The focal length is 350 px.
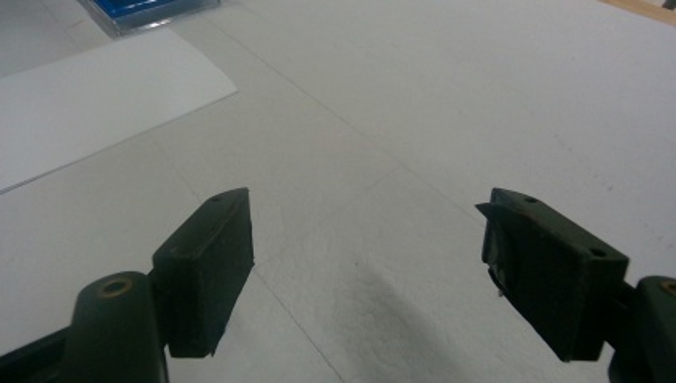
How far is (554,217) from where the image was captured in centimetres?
7.9

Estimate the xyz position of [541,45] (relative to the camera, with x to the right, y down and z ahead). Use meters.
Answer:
(0.157, -0.112, 0.265)

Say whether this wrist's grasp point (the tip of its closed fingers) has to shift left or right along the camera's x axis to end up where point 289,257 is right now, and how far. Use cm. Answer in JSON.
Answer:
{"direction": "left", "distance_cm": 2.9}

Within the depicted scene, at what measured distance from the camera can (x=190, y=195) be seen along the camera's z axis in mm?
167

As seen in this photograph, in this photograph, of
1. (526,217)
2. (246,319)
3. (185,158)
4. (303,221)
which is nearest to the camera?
(526,217)

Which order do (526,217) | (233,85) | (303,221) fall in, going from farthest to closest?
(233,85), (303,221), (526,217)

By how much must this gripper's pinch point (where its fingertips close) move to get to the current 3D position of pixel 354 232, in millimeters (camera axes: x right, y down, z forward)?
(-1, 12, 45)

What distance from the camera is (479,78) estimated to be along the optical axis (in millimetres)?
235

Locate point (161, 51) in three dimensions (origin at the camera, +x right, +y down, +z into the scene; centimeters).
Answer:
(-12.4, -9.8, 24.3)

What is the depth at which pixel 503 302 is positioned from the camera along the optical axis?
139 millimetres

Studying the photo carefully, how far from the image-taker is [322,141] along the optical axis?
0.193 meters

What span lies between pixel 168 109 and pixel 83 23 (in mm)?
139

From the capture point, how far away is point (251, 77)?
0.228 m

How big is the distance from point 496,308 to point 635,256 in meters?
0.074

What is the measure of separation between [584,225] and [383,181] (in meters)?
0.097

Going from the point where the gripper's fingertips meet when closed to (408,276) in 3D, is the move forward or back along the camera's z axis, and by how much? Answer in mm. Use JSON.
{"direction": "forward", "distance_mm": 32}

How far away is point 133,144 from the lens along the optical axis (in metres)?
0.187

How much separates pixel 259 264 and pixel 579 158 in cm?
18.0

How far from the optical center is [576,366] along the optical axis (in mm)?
120

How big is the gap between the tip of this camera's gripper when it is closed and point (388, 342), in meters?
0.053

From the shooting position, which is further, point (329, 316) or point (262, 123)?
point (262, 123)

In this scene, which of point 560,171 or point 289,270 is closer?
point 289,270

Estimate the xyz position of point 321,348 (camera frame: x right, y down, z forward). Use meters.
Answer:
(-0.006, 0.057, 0.126)

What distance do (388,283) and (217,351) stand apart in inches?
2.74

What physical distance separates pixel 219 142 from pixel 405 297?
0.412 ft

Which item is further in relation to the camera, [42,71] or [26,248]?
[42,71]

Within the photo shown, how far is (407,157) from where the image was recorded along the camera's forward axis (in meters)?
0.187
